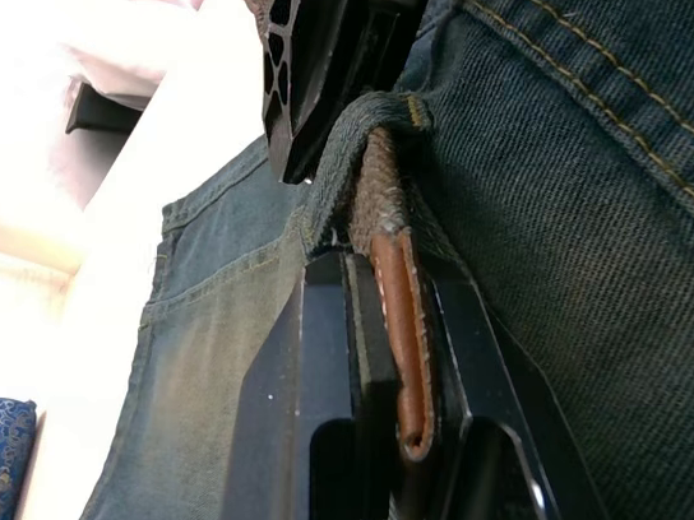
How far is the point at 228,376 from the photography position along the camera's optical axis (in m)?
0.21

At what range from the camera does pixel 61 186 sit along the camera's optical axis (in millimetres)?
738

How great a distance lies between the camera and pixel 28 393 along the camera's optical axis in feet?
1.81

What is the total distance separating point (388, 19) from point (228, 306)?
162 millimetres

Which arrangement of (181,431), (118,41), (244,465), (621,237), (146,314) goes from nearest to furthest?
1. (244,465)
2. (621,237)
3. (181,431)
4. (146,314)
5. (118,41)

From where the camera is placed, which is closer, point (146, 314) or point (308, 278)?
point (308, 278)

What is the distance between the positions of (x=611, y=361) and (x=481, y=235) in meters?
0.04

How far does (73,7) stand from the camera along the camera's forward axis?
663mm

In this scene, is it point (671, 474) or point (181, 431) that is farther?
point (181, 431)

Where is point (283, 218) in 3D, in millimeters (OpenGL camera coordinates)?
(-29, 18, -226)

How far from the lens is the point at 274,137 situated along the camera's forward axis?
0.15 m

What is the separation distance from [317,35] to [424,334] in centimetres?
8.8

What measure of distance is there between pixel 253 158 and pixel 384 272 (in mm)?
222

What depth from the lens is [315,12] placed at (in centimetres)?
11.8

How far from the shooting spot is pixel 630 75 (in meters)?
0.09

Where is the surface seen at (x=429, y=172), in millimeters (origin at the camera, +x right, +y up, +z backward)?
(19, 20, -118)

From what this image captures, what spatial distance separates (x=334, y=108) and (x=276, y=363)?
0.09 m

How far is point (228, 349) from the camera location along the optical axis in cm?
22.3

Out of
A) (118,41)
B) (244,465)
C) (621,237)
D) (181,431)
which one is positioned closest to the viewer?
(244,465)

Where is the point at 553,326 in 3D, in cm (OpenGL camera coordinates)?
(3.7, -1.2, -9.0)

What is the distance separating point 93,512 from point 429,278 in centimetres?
28.8

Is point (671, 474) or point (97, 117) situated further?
point (97, 117)

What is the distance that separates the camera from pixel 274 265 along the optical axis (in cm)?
21.5
